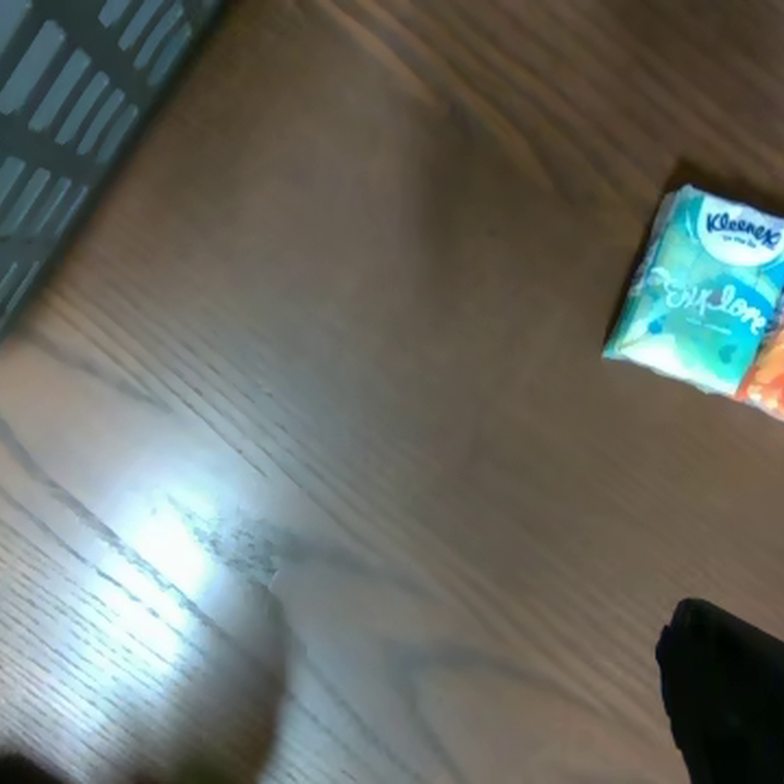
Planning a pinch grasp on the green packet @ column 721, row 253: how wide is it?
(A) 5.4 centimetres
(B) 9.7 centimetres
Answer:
(A)
